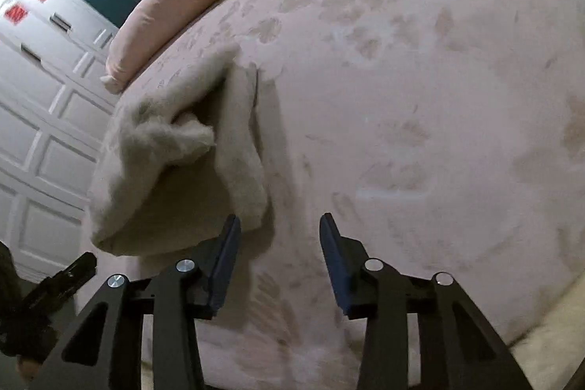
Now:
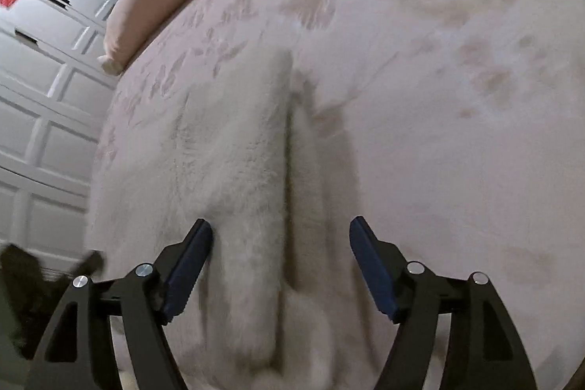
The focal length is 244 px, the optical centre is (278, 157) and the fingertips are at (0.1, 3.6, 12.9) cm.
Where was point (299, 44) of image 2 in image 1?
[257, 53]
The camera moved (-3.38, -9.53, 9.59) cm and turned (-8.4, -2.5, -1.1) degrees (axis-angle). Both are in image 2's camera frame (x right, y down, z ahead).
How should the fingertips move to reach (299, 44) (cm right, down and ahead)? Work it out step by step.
Match in image 1: (257, 53)
Lens distortion: too large to triangulate
Estimated depth ≈ 22.4 cm
Right of the camera ≈ 2.0 cm
Down from the camera ≈ -11.2 cm
Offset = (right, down, depth) − fingertips = (2.0, -11.2, 22.4) − (0.1, 3.6, 12.9) = (1.9, -14.8, 9.5) cm
Would the fingertips close on that exact spot? no
